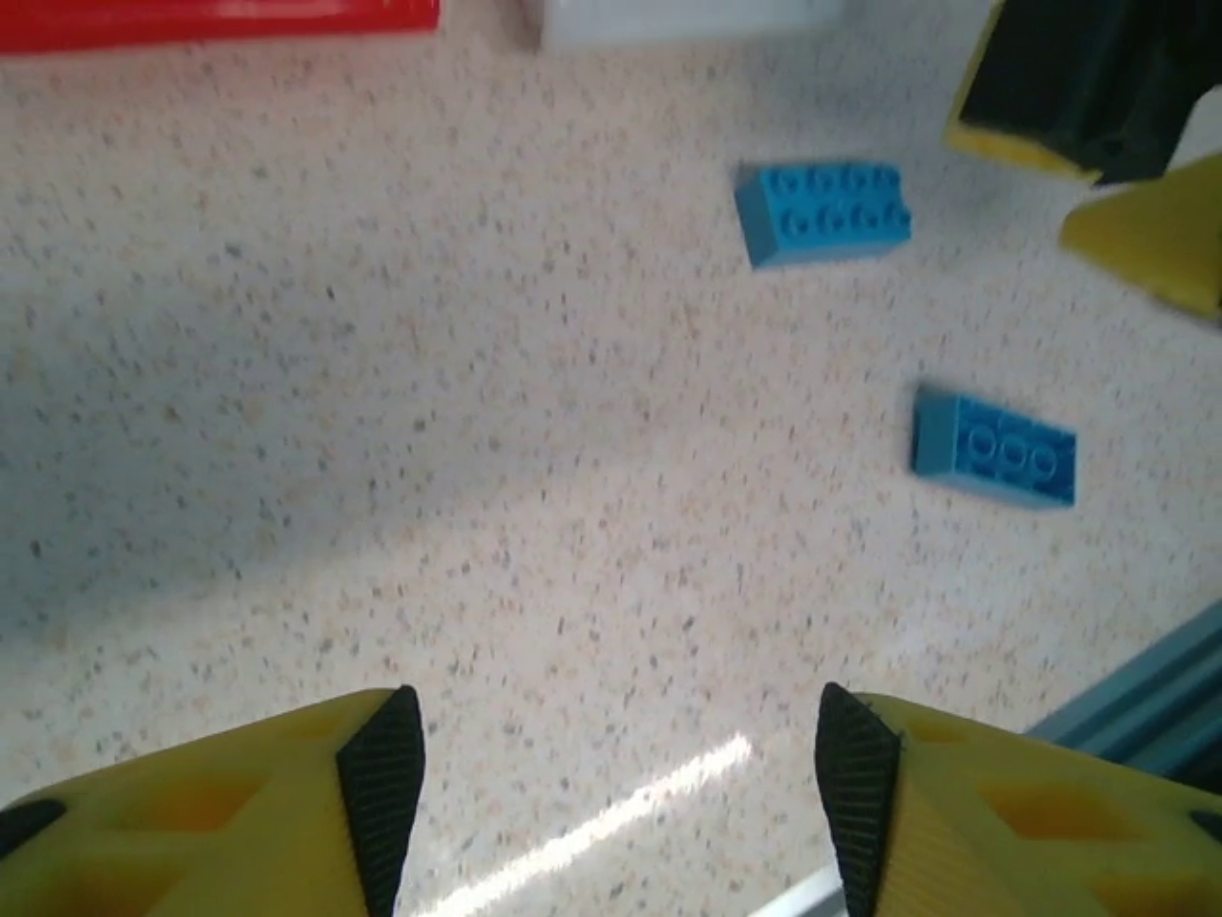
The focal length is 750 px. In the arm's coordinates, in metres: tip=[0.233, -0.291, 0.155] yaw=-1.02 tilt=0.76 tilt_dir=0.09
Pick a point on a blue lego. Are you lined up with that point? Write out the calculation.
Blue lego: pixel (833, 211)
Going straight down, the gripper lands at: (439, 653)
Offset right in the image ≈ 0.130 m
Offset up in the image ≈ 0.157 m
Image right, in the arm's axes = (cos(yaw), sin(yaw)) = (cos(-1.02), sin(-1.02)) = (0.523, -0.852)
Image up, in the arm's axes = (-sin(yaw), cos(yaw)) = (0.852, 0.523)
Move = offset right × image right + offset up × image up = 0.130 × (0.523, -0.852) + 0.157 × (0.852, 0.523) = (0.202, -0.029) m
New position = tip + move = (0.233, -0.291) + (0.202, -0.029) = (0.435, -0.320) m
Length of the move = √(0.202² + (-0.029)²) = 0.204 m
Lined up (within 0.02 m)? 0.204 ≥ 0.02, so no
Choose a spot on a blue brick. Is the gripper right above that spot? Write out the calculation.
Blue brick: pixel (986, 449)
Going straight down, the gripper lands at: (439, 653)
Offset right in the image ≈ 0.199 m
Offset up in the image ≈ 0.074 m
Image right, in the arm's axes = (cos(yaw), sin(yaw)) = (cos(-1.02), sin(-1.02)) = (0.523, -0.852)
Image up, in the arm's axes = (-sin(yaw), cos(yaw)) = (0.852, 0.523)
Move = offset right × image right + offset up × image up = 0.199 × (0.523, -0.852) + 0.074 × (0.852, 0.523) = (0.167, -0.131) m
New position = tip + move = (0.233, -0.291) + (0.167, -0.131) = (0.400, -0.422) m
Length of the move = √(0.167² + (-0.131)²) = 0.212 m
Lined up (within 0.02 m)? 0.212 ≥ 0.02, so no
